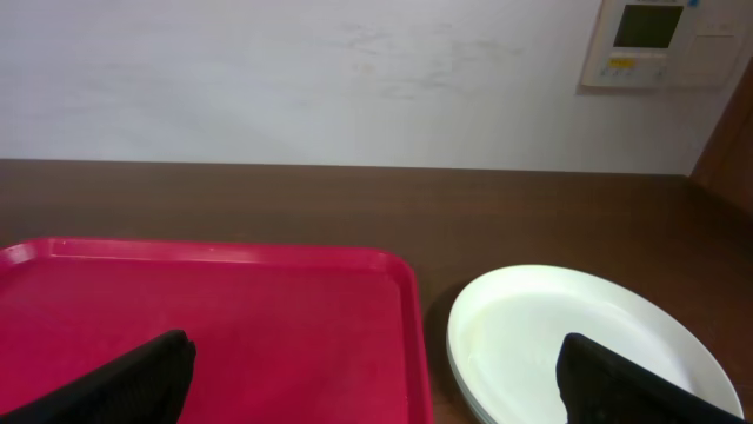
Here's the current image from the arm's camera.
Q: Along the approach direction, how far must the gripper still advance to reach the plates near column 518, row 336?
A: Roughly 16.6 cm.
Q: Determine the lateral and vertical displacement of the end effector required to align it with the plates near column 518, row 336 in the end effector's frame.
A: Right by 11.6 cm and down by 14.8 cm.
